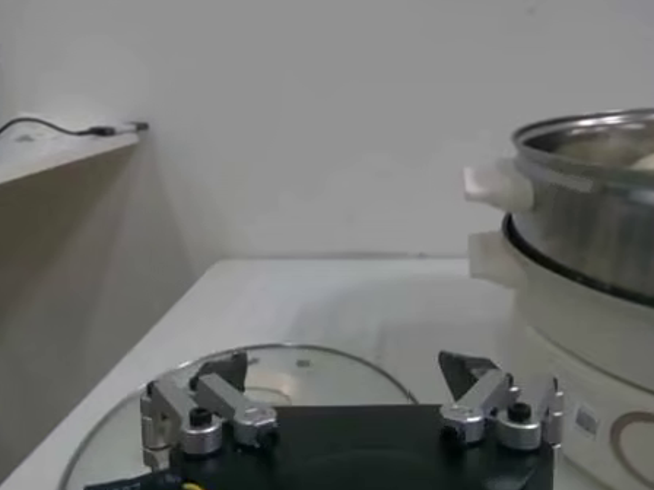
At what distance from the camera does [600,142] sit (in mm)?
434

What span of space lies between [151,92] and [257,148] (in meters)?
0.180

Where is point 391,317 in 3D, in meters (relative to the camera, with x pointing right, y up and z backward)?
(0.076, -0.084, -0.562)

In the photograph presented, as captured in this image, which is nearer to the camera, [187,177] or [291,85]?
[291,85]

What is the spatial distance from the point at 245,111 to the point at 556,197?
0.501 meters

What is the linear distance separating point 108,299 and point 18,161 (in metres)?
0.370

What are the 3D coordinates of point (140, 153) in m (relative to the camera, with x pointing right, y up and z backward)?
(-0.290, 0.142, -0.743)

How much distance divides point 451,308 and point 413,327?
0.063 meters

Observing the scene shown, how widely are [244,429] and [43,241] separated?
2.698 feet

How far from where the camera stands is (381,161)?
681 millimetres

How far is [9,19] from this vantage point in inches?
27.96

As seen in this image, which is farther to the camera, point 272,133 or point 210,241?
point 210,241

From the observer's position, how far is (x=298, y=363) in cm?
47.1

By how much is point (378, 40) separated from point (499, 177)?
36.5cm

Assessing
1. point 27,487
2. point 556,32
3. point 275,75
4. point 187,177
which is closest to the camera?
point 27,487

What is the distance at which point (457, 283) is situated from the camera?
2.069ft

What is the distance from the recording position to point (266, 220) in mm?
745

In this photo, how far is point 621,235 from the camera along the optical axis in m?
0.258

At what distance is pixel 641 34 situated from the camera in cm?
56.9

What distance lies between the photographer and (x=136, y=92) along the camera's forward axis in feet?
2.337

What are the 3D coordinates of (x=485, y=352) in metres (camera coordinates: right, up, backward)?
(0.159, -0.108, -0.483)

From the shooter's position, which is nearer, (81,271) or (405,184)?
(405,184)

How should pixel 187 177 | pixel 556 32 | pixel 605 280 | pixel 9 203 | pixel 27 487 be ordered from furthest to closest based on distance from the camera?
pixel 9 203 → pixel 187 177 → pixel 556 32 → pixel 27 487 → pixel 605 280
